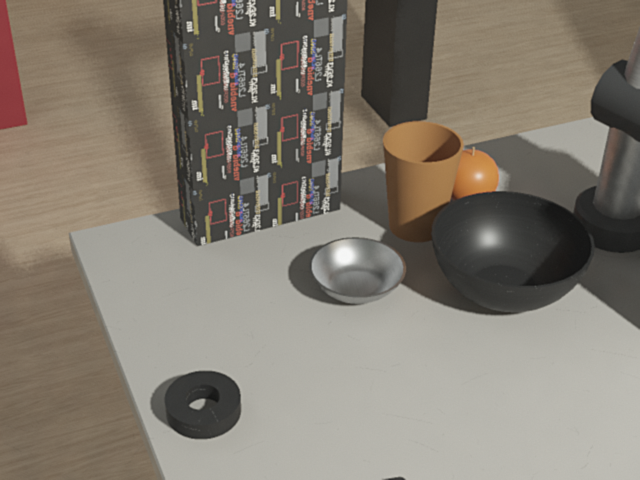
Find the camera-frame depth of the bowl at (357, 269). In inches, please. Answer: 44.8 inches.
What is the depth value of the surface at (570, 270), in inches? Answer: 43.5 inches.
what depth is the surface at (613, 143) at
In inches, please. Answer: 44.3 inches.
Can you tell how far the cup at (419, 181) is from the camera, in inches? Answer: 44.2 inches.
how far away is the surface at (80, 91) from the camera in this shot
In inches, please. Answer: 127.3 inches.
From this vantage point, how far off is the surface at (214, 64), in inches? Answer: 41.3 inches.
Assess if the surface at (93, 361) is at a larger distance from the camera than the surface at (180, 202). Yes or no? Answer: Yes.
